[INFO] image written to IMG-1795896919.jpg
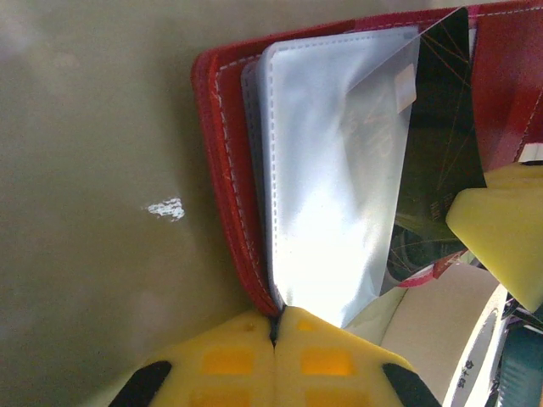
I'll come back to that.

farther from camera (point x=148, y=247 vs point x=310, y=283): point x=310, y=283
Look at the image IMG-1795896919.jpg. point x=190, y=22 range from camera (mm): 62
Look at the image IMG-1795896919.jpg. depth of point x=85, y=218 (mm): 58
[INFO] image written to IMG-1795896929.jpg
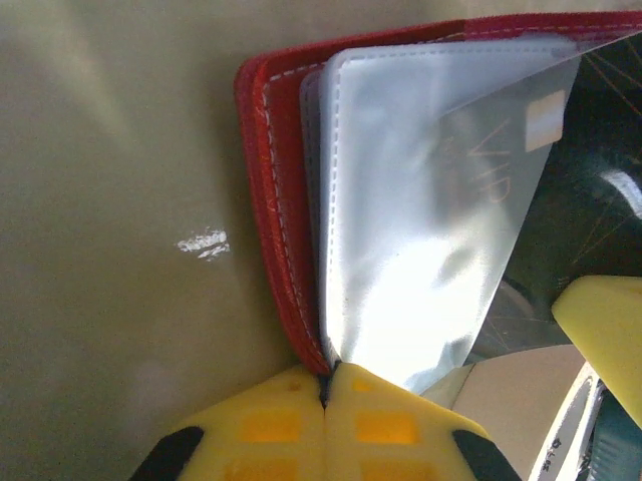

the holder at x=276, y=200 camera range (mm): 66
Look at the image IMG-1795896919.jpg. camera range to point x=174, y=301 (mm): 76
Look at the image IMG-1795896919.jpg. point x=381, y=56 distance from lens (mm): 76
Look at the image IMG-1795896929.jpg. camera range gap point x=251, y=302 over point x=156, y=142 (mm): 21
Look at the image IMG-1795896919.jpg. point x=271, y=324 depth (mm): 81
